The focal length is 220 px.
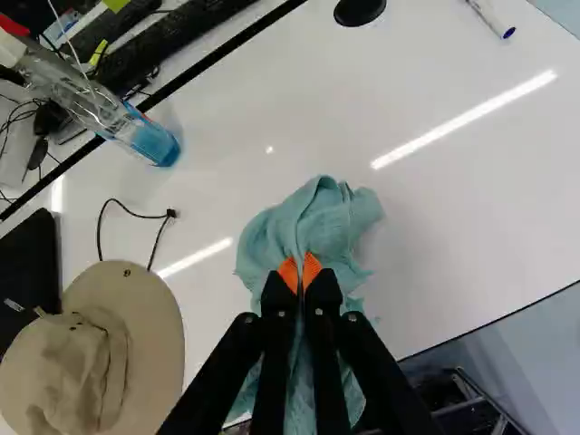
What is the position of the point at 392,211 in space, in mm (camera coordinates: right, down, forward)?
(122, -18, 279)

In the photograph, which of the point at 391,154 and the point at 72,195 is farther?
the point at 72,195

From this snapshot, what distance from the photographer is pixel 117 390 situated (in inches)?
11.22

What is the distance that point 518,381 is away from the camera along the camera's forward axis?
2.516 feet

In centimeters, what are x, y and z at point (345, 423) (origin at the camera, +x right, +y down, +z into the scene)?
(1.8, 7.2, 7.8)

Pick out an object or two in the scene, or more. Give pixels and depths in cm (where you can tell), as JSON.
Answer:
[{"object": "crumpled blue-green towel", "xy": [317, 217]}, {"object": "white table", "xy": [453, 236], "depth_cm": 25.3}]

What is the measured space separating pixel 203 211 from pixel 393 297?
311 mm

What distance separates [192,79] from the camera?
45.1 cm

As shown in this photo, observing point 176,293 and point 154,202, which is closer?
point 176,293

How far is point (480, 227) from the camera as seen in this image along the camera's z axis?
0.811 feet

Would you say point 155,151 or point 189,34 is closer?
point 155,151

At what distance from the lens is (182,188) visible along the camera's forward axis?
38.7 centimetres

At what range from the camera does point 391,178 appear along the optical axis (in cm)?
28.9

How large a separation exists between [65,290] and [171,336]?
0.946 ft

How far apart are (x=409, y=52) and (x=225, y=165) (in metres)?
0.341

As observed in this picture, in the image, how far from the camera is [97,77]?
486 mm

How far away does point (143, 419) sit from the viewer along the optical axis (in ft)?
0.933

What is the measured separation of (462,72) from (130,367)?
0.629 m
